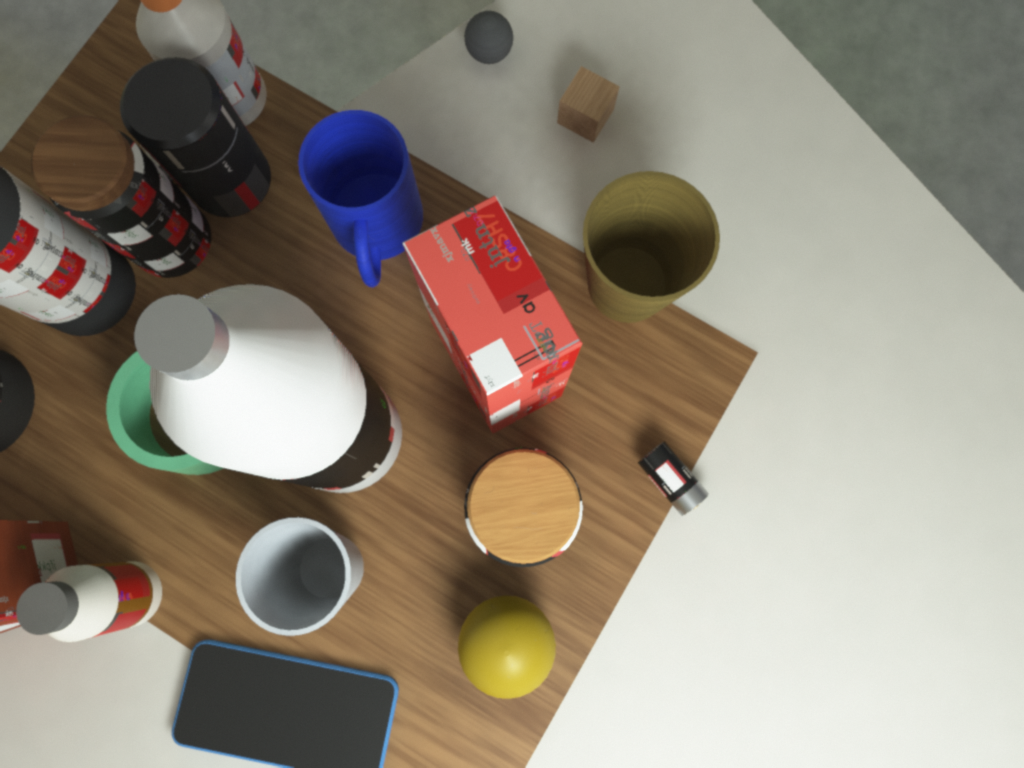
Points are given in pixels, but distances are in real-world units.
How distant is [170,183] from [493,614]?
0.370 m

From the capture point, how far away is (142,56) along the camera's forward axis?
0.659 m

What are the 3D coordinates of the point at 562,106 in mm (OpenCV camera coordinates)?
(40, -217, 624)

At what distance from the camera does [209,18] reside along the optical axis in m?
0.547

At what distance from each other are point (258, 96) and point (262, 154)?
55 mm

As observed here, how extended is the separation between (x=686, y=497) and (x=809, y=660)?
0.149 m

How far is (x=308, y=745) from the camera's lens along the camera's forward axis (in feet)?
1.820

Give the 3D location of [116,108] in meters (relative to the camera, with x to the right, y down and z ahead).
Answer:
(-0.323, -0.225, 0.651)

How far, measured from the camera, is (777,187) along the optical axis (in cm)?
64.3

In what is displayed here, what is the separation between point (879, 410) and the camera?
2.001 feet

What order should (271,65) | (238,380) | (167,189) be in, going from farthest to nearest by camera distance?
(271,65), (167,189), (238,380)

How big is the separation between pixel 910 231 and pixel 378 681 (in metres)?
0.535

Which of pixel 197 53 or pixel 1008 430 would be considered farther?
pixel 1008 430

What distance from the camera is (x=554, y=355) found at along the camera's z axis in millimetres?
435

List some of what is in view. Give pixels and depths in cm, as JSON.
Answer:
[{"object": "mug", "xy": [359, 177], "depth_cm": 63.7}, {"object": "cup", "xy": [297, 575], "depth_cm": 57.4}]

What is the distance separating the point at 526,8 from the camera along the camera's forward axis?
2.203 ft

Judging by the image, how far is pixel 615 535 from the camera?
590 millimetres

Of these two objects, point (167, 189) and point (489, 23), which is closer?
point (167, 189)
